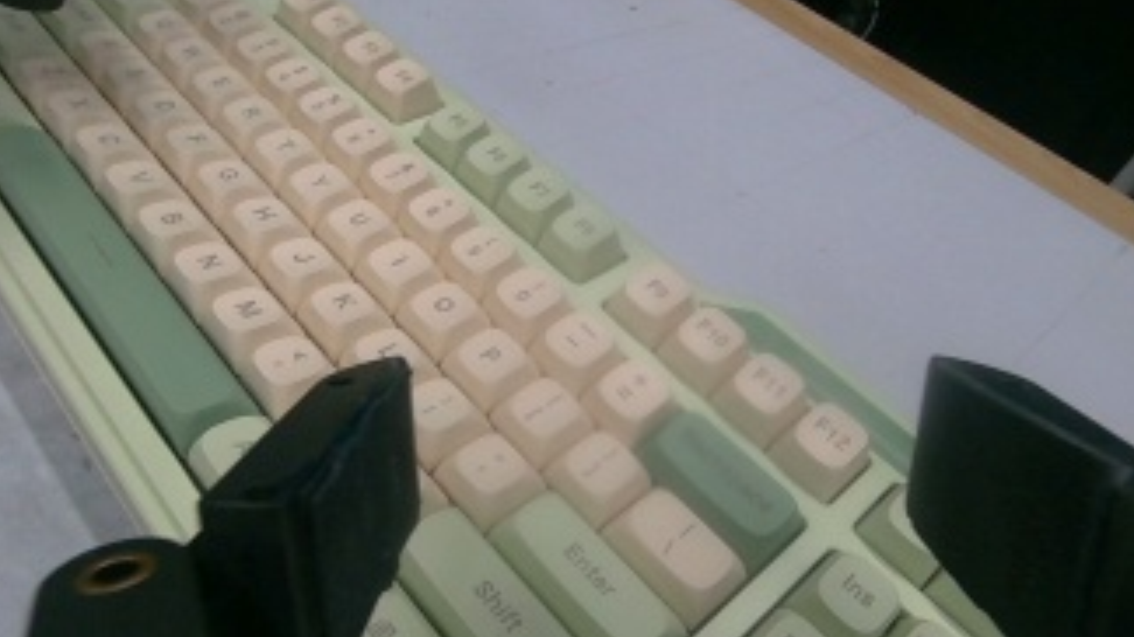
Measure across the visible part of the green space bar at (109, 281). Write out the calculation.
Real span ≈ 1.7 cm
Opposite edges: (77, 306), (141, 258)
Span in pixels = √((141 − 77)² + (306 − 258)²) = 80 px
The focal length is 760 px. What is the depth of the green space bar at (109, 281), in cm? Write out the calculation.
Distance = focal length × real span ÷ span in pixels = 760 × 1.7 ÷ 80 = 16.1 cm
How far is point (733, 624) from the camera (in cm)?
15.2
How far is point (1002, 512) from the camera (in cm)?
8.5
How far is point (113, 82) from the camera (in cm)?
22.0
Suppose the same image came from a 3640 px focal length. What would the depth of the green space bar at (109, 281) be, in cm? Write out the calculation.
Distance = focal length × real span ÷ span in pixels = 3640 × 1.7 ÷ 80 = 77.3 cm
